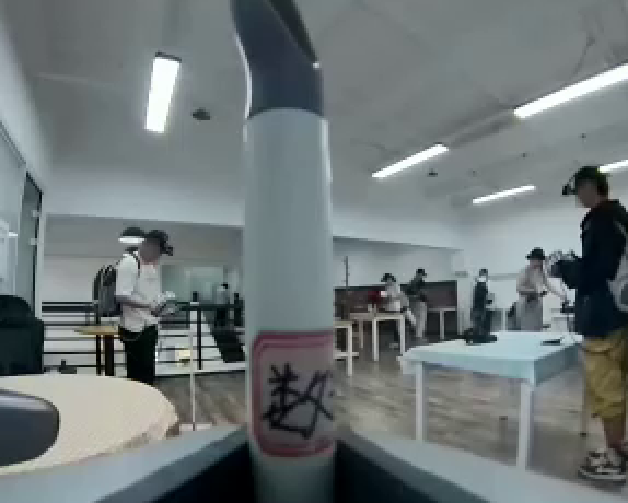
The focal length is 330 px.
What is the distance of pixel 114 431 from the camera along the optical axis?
2.382 feet

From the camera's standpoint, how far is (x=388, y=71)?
3555 millimetres

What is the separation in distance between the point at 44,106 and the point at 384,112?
13.978 ft

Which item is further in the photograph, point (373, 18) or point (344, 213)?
point (344, 213)

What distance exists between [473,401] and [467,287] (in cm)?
345.2

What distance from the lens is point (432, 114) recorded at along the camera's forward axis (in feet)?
14.218

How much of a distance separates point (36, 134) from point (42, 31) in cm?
105.9

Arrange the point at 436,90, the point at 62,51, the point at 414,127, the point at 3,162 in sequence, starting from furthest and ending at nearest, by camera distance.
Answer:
the point at 414,127
the point at 436,90
the point at 62,51
the point at 3,162

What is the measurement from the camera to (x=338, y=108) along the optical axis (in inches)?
168.69

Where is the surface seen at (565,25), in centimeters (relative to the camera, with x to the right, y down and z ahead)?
(251.4, -226.6, 249.3)

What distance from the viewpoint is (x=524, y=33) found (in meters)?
2.740

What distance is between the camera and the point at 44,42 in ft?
7.956

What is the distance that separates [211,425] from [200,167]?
3.468m

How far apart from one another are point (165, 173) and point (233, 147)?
112.0 centimetres

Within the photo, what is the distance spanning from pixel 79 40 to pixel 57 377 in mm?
3297

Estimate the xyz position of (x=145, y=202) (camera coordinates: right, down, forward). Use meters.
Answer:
(-2.237, -0.669, 4.080)

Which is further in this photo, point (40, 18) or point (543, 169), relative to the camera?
point (543, 169)

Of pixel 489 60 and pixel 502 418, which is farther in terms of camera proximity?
pixel 489 60

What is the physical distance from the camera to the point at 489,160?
17.901 ft

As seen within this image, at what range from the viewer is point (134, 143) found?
13.290 feet

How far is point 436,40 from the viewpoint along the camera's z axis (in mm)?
3037

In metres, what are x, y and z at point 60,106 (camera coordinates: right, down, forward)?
(-3.193, -1.880, 3.371)

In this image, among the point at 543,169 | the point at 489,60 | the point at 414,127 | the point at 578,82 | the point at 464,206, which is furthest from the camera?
the point at 464,206
